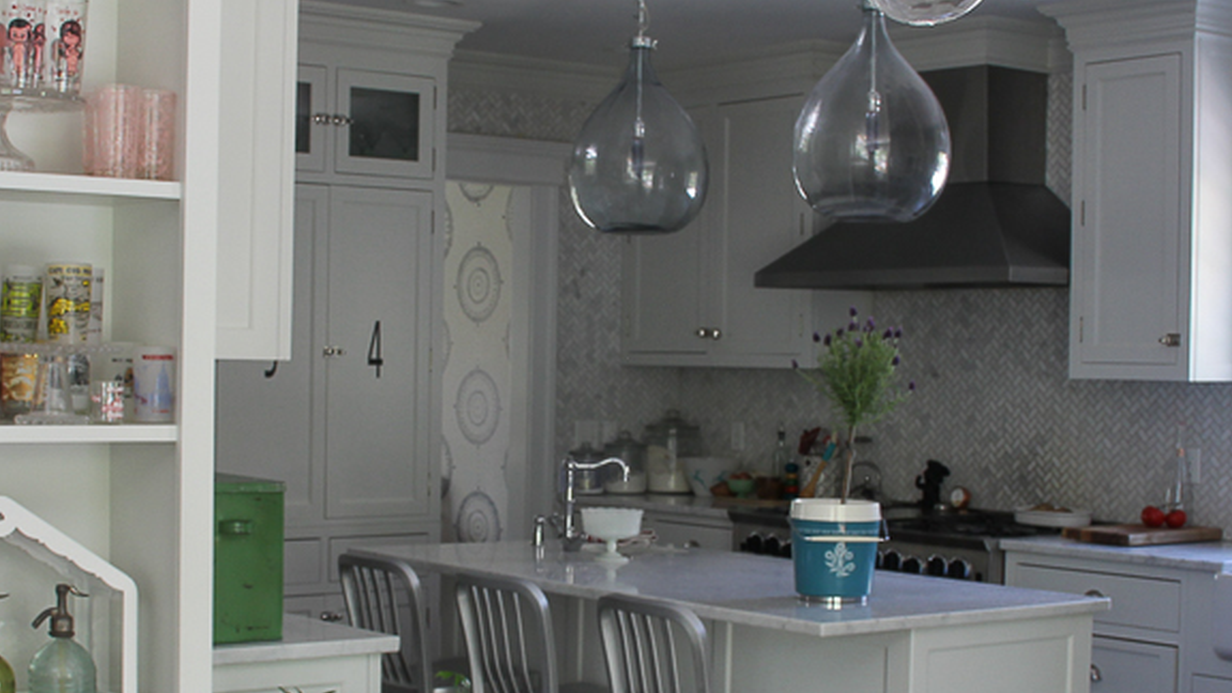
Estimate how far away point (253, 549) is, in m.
3.586
